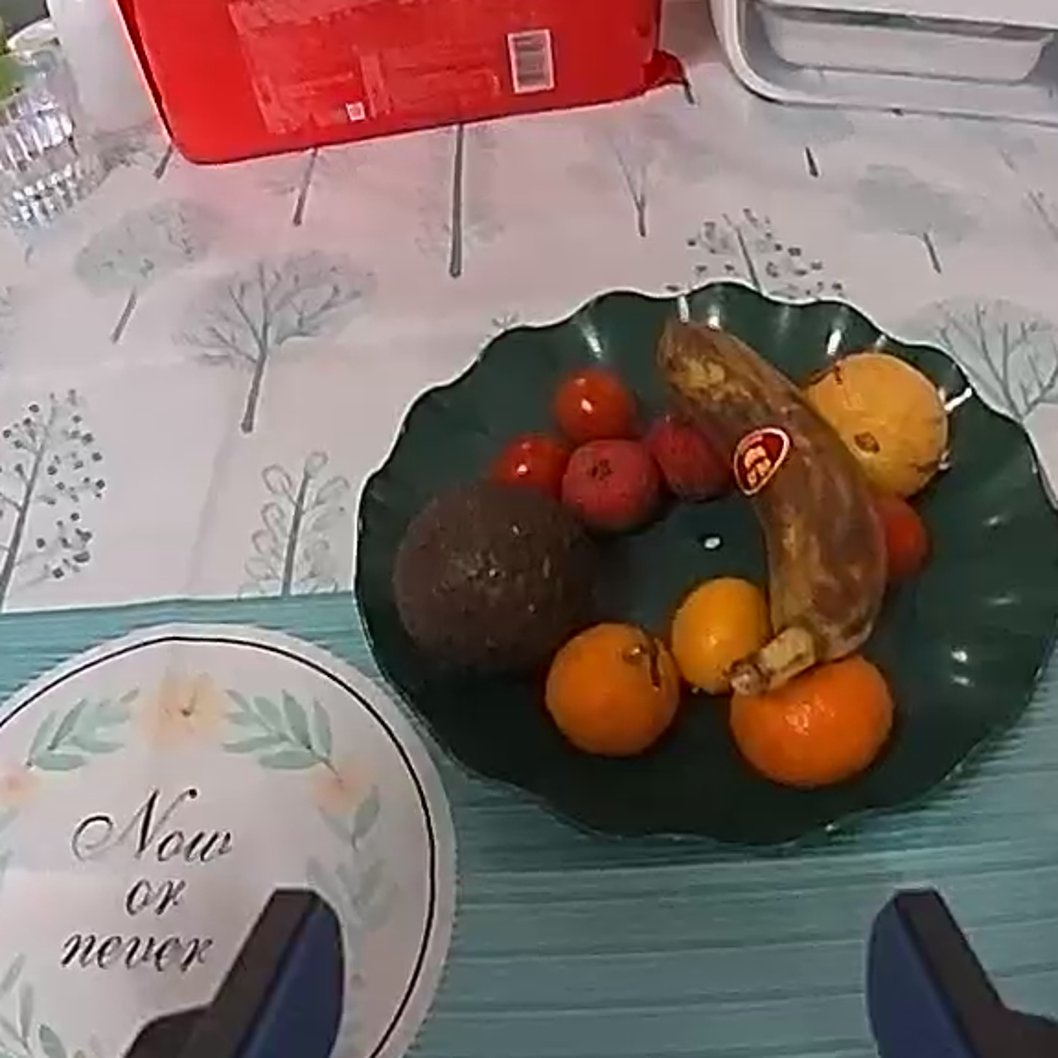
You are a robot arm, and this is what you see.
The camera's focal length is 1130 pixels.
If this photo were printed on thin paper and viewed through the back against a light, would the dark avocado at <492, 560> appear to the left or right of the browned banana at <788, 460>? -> right
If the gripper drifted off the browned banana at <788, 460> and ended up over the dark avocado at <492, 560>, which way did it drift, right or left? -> left
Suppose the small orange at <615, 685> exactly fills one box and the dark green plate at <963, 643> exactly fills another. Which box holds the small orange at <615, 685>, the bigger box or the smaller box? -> the smaller box
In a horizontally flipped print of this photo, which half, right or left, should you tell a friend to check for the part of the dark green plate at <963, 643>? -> left
